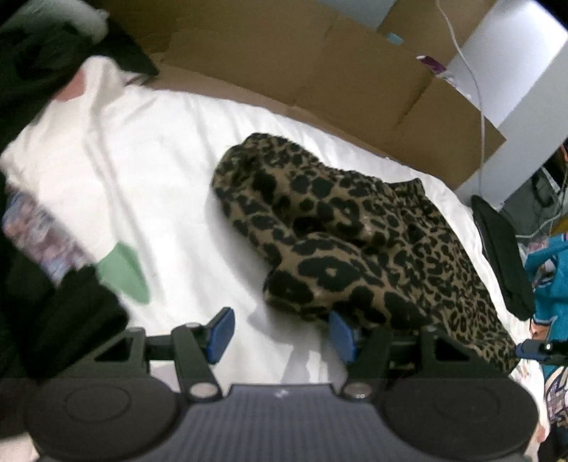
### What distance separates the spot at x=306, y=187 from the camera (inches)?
About 8.1 inches.

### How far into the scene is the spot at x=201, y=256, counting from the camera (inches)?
I'd say 7.3 inches.

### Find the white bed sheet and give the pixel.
x=170, y=170

